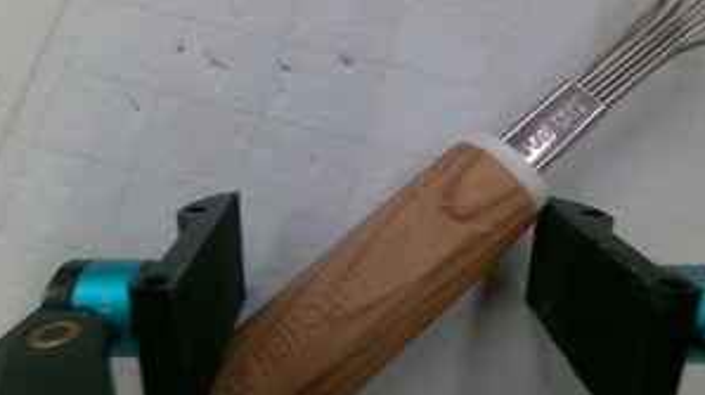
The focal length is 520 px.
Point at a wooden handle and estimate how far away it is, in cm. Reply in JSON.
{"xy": [318, 341], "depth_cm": 8.7}
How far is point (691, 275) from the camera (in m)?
0.08
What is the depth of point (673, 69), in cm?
12.2
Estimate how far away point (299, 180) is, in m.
0.11
